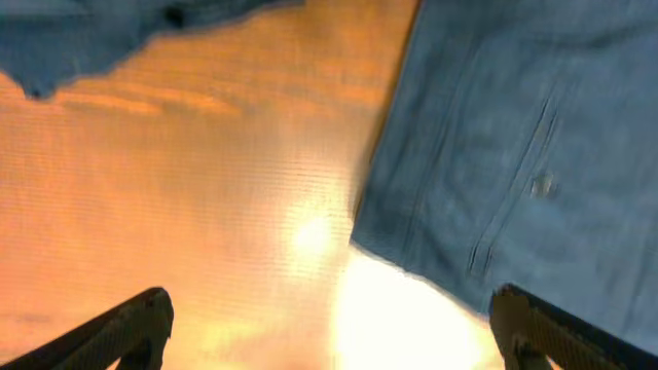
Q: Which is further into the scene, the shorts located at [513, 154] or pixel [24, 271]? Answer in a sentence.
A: Out of the shorts located at [513, 154] and pixel [24, 271], the one further from the camera is pixel [24, 271].
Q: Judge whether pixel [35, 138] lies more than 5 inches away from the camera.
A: Yes
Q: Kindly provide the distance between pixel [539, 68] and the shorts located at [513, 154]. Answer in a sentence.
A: The estimated distance from the shorts located at [513, 154] to pixel [539, 68] is 2.2 inches.
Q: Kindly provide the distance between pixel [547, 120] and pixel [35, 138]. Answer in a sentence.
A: Between pixel [547, 120] and pixel [35, 138], the distance is 14.9 inches.
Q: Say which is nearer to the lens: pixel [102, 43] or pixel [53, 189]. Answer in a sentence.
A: Comparing pixel [102, 43] with pixel [53, 189], the nearer to the camera is pixel [102, 43].
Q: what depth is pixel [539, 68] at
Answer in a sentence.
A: Pixel [539, 68] is at a depth of 8.3 inches.
